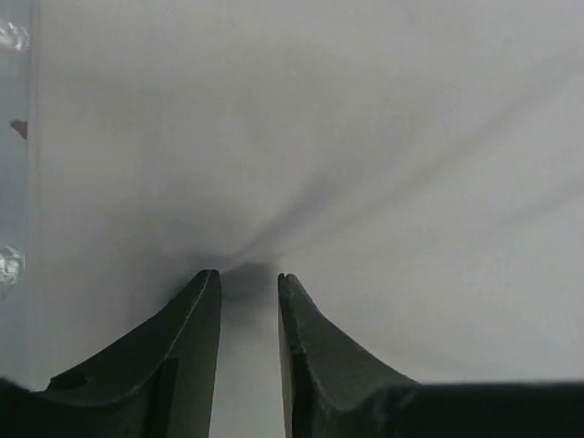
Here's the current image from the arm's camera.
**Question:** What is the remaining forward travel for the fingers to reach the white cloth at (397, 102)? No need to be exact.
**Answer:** 5 centimeters.

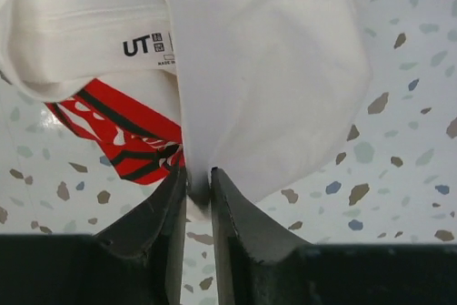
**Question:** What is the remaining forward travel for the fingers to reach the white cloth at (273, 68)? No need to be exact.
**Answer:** 9 centimeters.

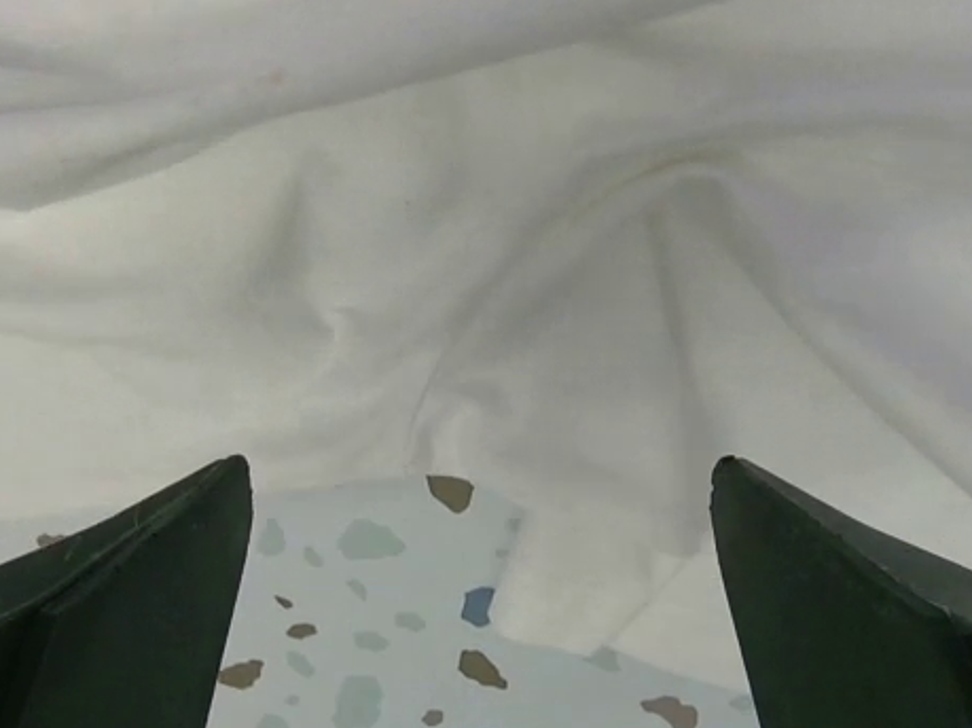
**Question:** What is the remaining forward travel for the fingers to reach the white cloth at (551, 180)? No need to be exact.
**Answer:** 8 centimeters.

